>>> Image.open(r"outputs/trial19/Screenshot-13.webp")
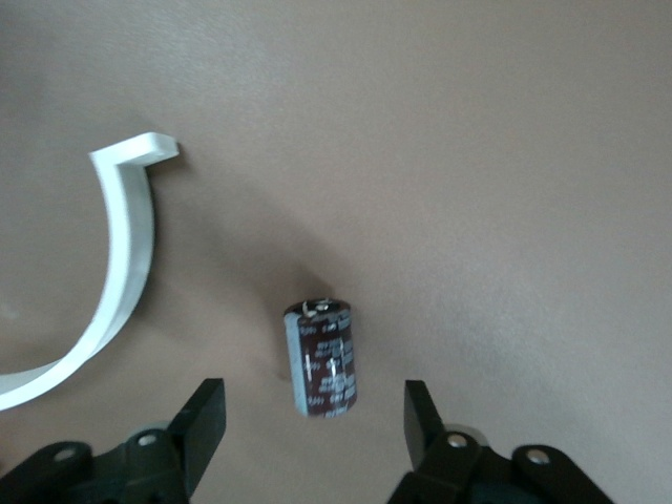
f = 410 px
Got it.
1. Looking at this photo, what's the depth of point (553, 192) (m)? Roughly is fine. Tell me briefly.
0.20 m from the camera.
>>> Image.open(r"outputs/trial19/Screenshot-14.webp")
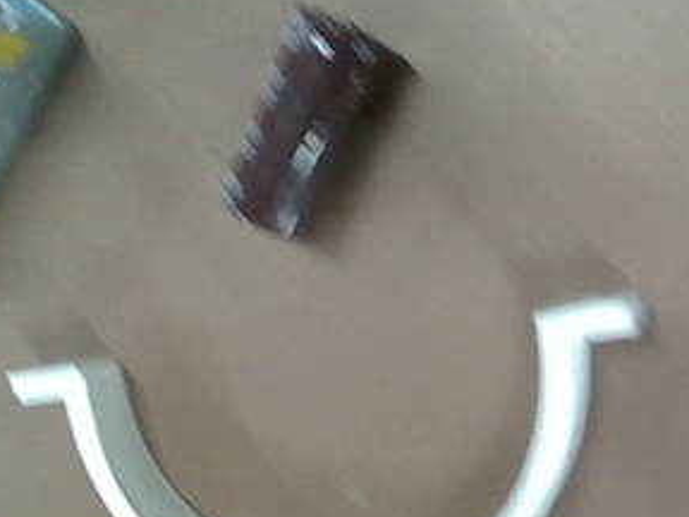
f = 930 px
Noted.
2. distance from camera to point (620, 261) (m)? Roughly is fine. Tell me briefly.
Roughly 0.26 m from the viewpoint.
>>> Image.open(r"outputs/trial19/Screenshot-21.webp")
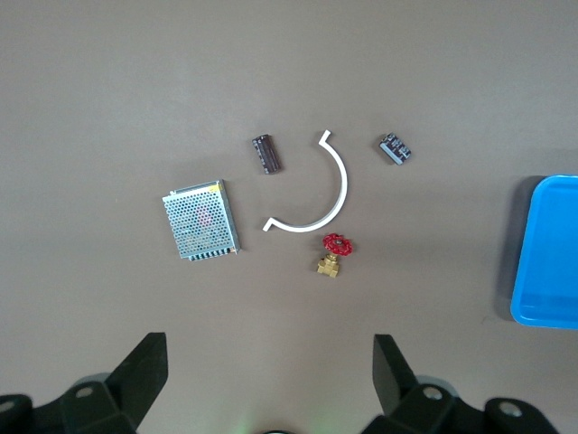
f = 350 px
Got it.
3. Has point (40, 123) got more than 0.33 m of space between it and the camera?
Yes
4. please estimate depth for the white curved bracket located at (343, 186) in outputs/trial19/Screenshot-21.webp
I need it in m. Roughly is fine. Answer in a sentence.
I'd say 0.59 m.
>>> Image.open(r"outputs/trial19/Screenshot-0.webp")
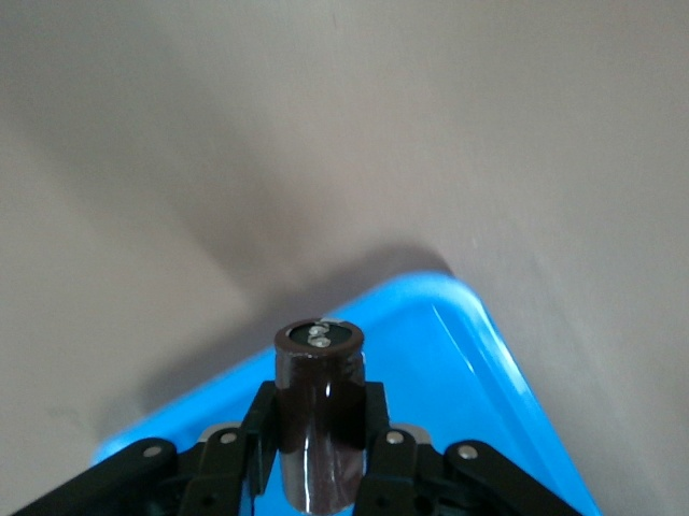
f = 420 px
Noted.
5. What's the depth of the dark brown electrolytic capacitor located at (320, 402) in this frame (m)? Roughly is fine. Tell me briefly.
0.13 m from the camera.
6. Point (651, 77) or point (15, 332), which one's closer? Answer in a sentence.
That would be point (651, 77).
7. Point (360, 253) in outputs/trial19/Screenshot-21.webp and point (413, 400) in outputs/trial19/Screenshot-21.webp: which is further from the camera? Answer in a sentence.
Point (360, 253) in outputs/trial19/Screenshot-21.webp, it's more distant.
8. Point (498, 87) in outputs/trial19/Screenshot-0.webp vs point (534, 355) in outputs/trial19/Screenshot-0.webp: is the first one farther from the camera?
No
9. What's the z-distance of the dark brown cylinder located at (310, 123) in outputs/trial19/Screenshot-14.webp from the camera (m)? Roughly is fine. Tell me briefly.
0.27 m from the camera.
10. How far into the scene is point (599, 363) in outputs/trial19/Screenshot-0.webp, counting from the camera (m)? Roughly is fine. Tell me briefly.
0.26 m, roughly.
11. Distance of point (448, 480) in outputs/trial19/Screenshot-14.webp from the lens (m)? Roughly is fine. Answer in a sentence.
Its depth is about 0.29 m.
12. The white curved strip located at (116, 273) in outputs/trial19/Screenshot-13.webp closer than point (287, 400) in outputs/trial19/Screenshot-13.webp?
Yes
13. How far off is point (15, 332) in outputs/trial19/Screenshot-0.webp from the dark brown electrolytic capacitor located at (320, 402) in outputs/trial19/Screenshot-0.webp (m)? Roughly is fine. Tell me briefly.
Somewhere around 0.24 m.
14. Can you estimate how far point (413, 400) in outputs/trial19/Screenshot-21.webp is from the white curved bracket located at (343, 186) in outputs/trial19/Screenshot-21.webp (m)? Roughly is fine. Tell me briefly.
roughly 0.50 m
